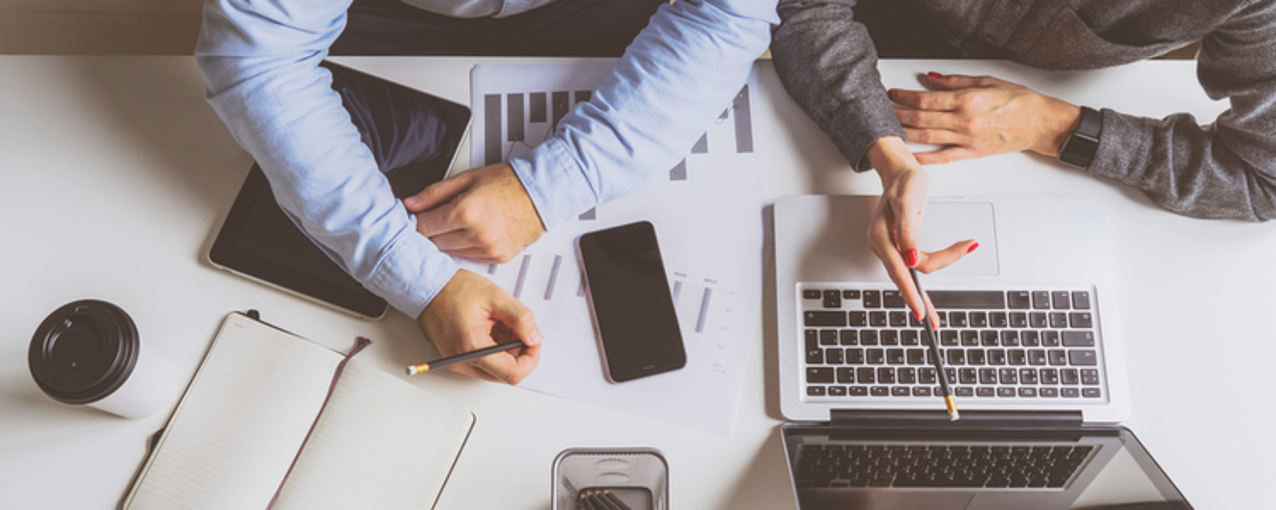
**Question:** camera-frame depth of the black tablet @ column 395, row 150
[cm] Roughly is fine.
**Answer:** 75

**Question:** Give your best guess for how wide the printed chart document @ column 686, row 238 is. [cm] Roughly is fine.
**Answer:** 25

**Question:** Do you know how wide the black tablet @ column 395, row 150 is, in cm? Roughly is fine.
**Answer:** 18

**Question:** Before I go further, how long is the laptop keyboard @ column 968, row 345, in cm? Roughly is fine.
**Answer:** 26

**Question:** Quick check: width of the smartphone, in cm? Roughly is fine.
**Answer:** 7

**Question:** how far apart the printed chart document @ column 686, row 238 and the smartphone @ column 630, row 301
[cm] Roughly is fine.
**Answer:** 8

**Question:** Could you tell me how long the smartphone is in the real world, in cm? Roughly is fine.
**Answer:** 14

